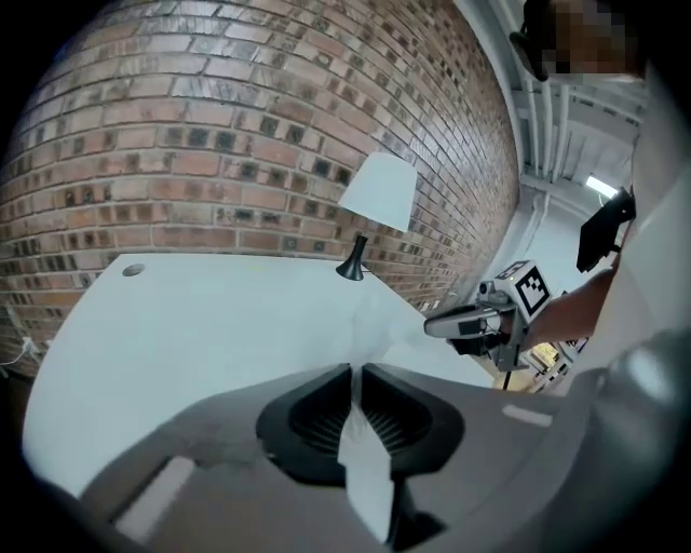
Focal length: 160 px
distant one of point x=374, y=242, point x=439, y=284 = point x=439, y=284
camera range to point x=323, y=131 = 14 in
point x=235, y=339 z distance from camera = 8 in
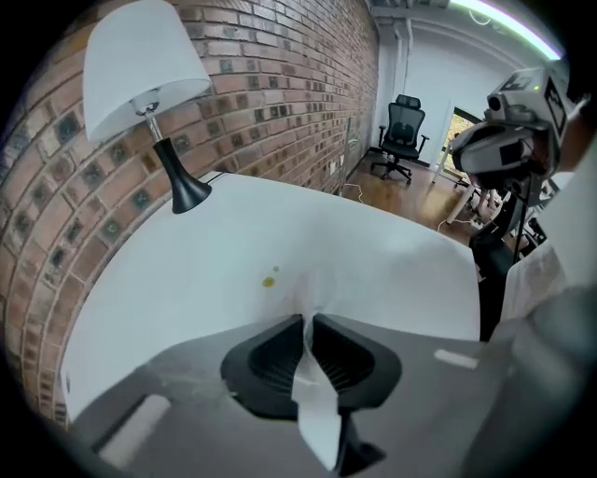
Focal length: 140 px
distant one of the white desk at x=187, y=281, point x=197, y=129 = point x=197, y=129
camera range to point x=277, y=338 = 3 in
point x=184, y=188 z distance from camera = 8 in
